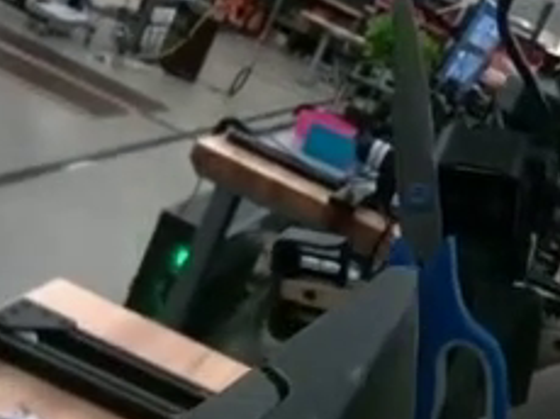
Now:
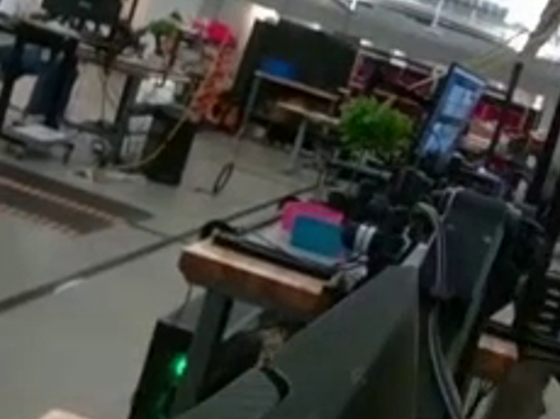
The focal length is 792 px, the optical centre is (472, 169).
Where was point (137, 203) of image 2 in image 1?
[153, 94]
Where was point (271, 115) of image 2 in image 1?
[294, 24]
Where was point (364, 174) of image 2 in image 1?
[382, 92]
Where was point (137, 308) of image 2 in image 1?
[143, 195]
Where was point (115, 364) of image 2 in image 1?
[117, 248]
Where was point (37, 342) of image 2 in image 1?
[43, 217]
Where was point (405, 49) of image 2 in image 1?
out of view
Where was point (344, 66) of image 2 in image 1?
out of view
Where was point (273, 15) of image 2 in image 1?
out of view
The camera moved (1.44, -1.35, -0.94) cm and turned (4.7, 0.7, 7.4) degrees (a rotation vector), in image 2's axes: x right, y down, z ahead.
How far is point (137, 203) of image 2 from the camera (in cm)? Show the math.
Same point in image 1: (153, 94)
Lens distortion: small
Corrected for the turn = (153, 94) rotated by (-4.7, -0.7, -7.4) degrees = (140, 201)
Disparity in x = 140 - 137 = 3 px, too small to triangulate
Depth ≈ 502.1 cm
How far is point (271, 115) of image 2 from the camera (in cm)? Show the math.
Same point in image 1: (294, 24)
Lens distortion: small
Corrected for the turn = (294, 24) rotated by (-4.7, -0.7, -7.4) degrees = (273, 114)
Disparity in x = 273 - 271 = 2 px, too small to triangulate
Depth ≈ 571.2 cm
